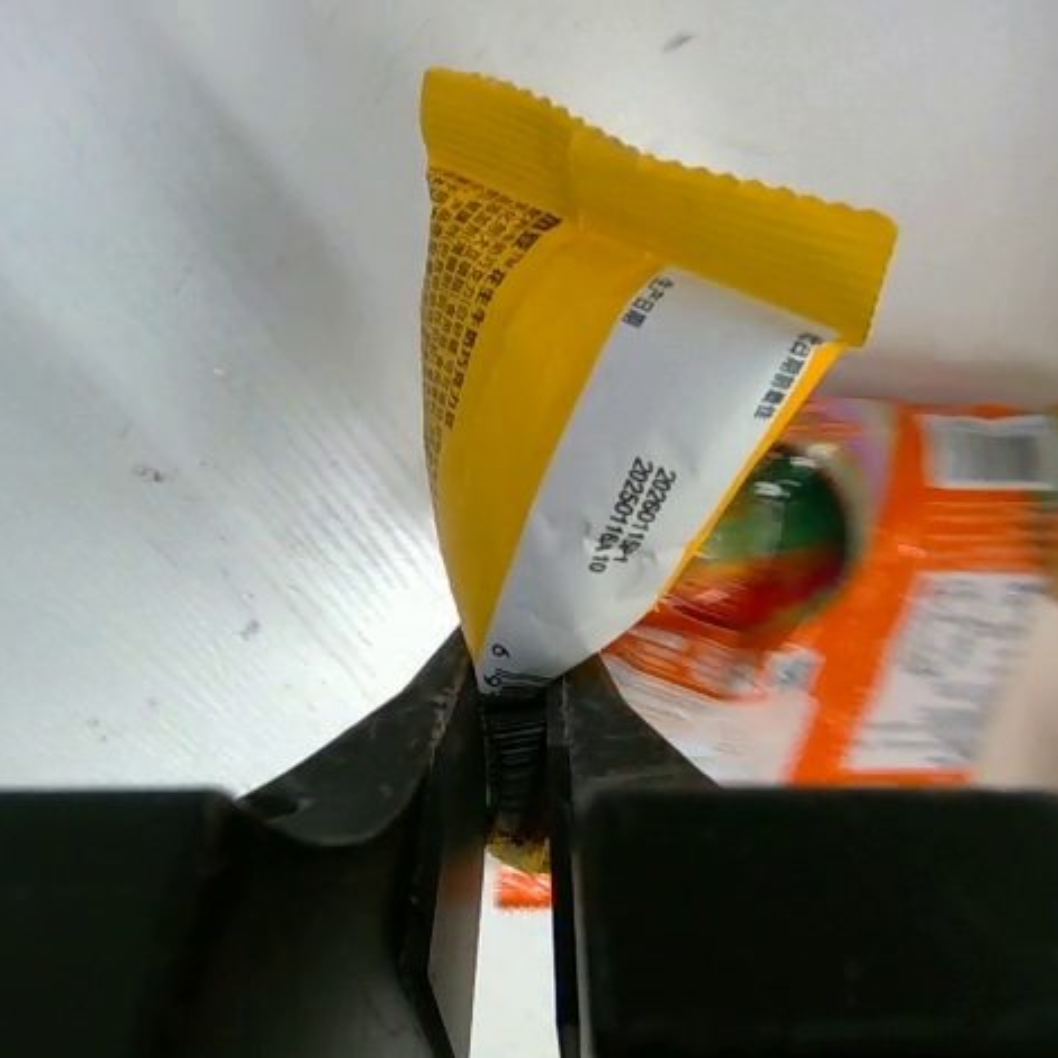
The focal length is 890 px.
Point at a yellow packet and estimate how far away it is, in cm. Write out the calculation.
Location: (635, 314)
Edges: (481, 682), (661, 164)
Size in the image = sqrt((661 - 481)**2 + (682 - 164)**2) = 548 px
Real size ~ 6.7 cm
Distance from the camera = focal length * real size / size in the image = 890 * 6.7 / 548 = 10.9 cm
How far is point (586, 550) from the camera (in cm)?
10.7
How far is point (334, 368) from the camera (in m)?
0.193
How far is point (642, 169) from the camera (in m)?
0.100
